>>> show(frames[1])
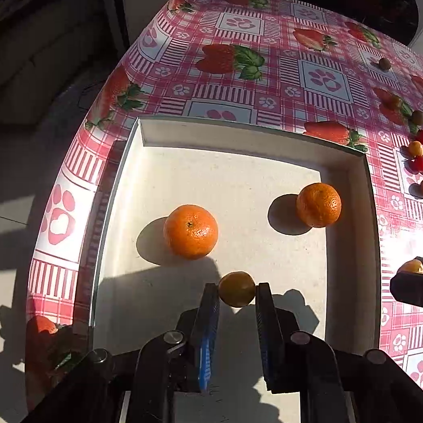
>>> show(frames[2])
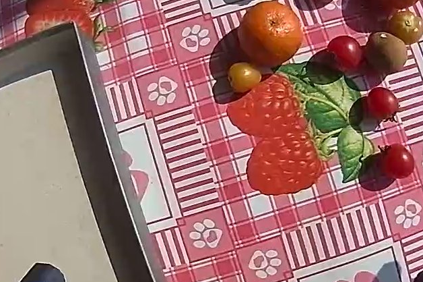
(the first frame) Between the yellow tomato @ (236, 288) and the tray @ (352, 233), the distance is 149 mm.
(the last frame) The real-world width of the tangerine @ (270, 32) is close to 39 mm.
